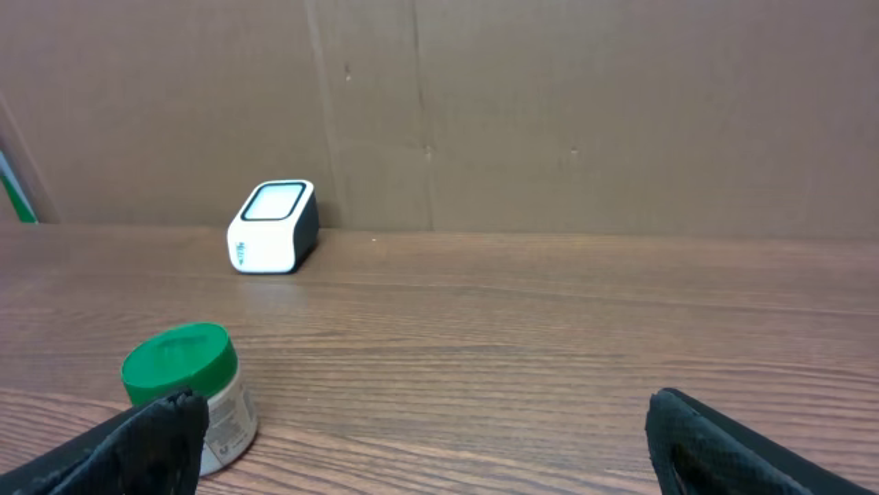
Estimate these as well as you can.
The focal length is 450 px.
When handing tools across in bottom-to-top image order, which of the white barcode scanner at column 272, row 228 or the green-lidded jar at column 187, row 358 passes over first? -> The green-lidded jar
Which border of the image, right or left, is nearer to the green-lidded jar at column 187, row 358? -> Left
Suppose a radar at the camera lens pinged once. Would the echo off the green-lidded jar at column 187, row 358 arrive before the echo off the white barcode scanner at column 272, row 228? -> Yes
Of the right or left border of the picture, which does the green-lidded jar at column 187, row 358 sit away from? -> Right
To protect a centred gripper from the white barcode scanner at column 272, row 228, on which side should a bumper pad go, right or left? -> Left
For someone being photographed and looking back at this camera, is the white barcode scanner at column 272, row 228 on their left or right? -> Right
